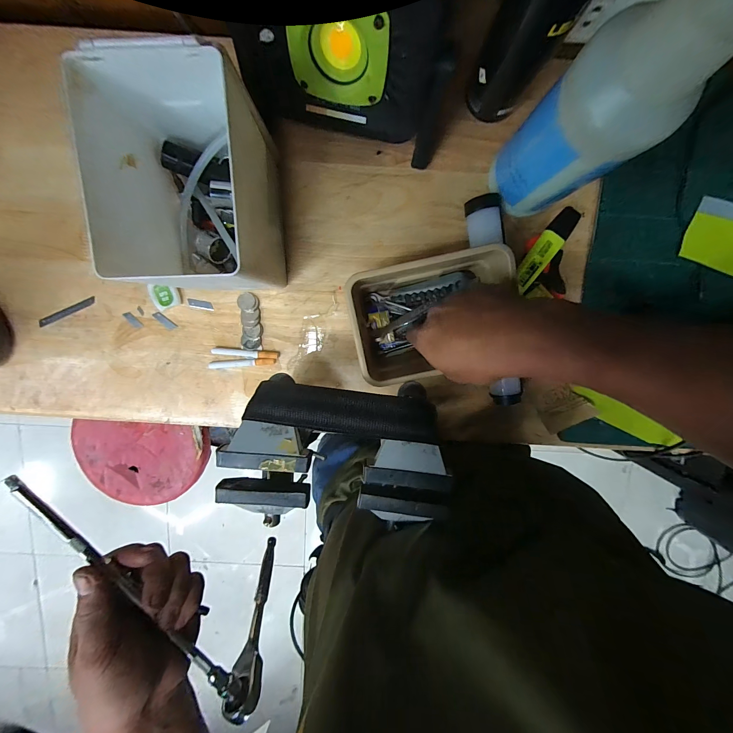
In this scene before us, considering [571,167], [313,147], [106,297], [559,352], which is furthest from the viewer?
[106,297]

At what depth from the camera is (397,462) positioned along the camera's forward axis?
0.26 meters

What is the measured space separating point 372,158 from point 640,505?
1732mm

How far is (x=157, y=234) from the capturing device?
0.965 ft

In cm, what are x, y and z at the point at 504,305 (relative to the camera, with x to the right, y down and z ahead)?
(10.1, -4.5, 22.8)

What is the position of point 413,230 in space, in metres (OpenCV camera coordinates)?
(0.058, -0.166, 0.379)

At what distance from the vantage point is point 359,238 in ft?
1.25

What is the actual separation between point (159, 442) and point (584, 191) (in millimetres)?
947

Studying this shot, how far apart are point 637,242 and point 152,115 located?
541mm

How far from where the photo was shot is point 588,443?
415 millimetres

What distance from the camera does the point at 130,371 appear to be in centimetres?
40.6

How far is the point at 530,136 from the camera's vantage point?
27.6 centimetres

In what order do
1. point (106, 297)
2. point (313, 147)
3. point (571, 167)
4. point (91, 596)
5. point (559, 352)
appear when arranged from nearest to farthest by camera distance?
point (559, 352), point (91, 596), point (571, 167), point (313, 147), point (106, 297)

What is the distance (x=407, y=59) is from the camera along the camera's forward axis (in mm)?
258

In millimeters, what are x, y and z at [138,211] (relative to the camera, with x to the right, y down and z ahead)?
(-201, -137, 273)

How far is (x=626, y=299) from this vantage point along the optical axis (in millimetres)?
385

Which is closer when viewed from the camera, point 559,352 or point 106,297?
point 559,352

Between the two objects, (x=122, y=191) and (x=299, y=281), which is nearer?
(x=122, y=191)

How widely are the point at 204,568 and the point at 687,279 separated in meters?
1.89

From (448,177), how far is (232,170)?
0.25m

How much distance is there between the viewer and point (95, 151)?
23.3cm
